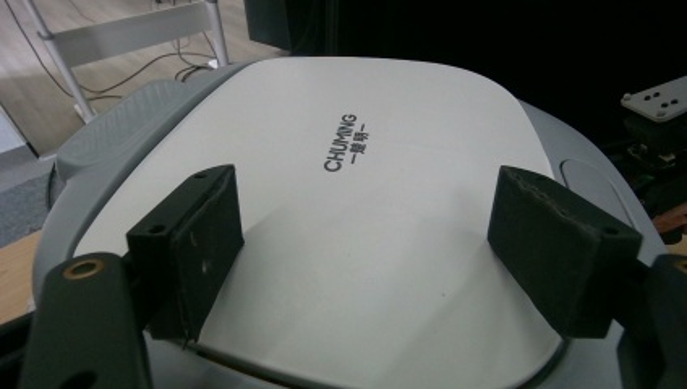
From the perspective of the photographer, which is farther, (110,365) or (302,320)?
(302,320)

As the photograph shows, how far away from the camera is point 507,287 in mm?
90

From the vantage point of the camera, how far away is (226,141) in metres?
0.145

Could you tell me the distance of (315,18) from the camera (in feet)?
5.569

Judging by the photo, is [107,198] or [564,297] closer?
[564,297]

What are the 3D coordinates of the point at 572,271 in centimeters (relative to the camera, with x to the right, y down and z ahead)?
(4.6, 1.5, 7.0)

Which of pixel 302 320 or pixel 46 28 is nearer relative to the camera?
pixel 302 320

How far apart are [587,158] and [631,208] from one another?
2.9 cm

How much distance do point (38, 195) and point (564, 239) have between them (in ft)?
5.570

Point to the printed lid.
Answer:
[365,146]

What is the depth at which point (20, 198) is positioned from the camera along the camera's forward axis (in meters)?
1.277

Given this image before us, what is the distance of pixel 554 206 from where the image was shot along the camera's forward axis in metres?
0.076

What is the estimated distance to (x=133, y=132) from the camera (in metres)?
0.140

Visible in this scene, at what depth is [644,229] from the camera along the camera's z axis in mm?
124

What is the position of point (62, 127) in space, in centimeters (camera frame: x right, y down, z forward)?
(-128.1, -30.8, 158.8)

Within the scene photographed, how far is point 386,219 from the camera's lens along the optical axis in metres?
0.106

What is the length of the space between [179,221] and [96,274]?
16 mm

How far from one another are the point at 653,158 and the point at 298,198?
0.369 m
